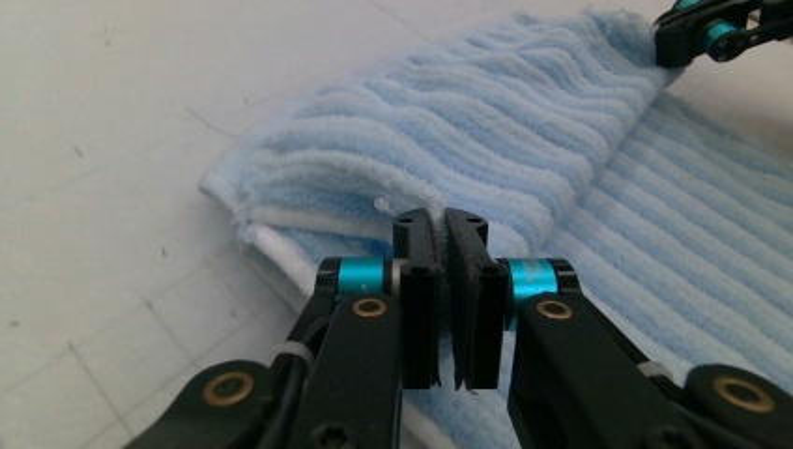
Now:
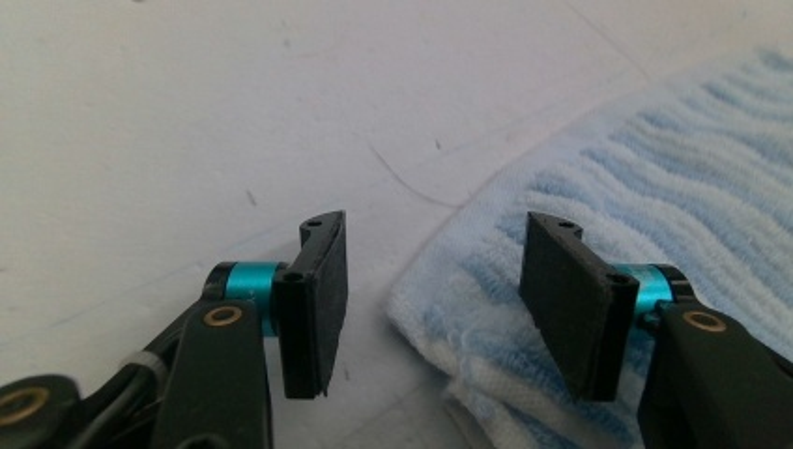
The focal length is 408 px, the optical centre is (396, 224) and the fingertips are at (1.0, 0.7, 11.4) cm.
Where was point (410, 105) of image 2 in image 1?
[221, 76]
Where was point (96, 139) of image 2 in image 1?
out of view
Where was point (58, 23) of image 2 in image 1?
out of view
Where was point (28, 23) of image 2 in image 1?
out of view
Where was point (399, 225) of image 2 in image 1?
[210, 155]
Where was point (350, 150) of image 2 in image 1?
[167, 111]
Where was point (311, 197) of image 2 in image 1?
[131, 145]
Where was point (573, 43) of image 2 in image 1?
[365, 22]
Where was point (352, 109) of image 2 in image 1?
[169, 83]
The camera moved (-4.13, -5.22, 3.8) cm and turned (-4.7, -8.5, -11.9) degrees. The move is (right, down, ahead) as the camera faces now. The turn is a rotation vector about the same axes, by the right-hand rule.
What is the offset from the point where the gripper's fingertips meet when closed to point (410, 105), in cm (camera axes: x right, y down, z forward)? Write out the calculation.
Same point in image 1: (221, 76)
Lens distortion: small
Corrected for the turn = (221, 76) rotated by (4.7, 8.5, 11.9) degrees = (320, 18)
Parallax in x = 320 - 410 = -90 px
Pixels from centre = 320 - 396 = -76 px
Depth = (focal length * move right - pixels from centre * move ahead) / parallax = (408 * (-4.13) - (-76) * 3.8) / (-90) = (-1685.04 - (-288.8)) / (-90) = -1396.24 / (-90) = 15.5 cm
Right of the camera = (x - centre x) * depth / focal length = (410 - 396) * 15.5 / 408 = 0.5 cm
Down from the camera = (y - centre y) * depth / focal length = (105 - 224) * 15.5 / 408 = -4.5 cm
From the fingertips = (right, down, depth) - fingertips = (0.5, -4.5, 15.5) - (1.0, 0.7, 11.4) = (-0.5, -5.2, 4.1) cm
Between the fingers? no
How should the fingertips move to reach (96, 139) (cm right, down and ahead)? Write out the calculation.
Same point in image 1: out of view, so can't triangulate
Depth by eye ≈ 12.0 cm
Right of the camera ≈ -9.0 cm
Down from the camera ≈ -2.5 cm
From the fingertips = (right, down, depth) - fingertips = (-9.0, -2.5, 12.0) - (1.0, 0.7, 11.4) = (-10.0, -3.2, 0.6) cm
Between the fingers? no
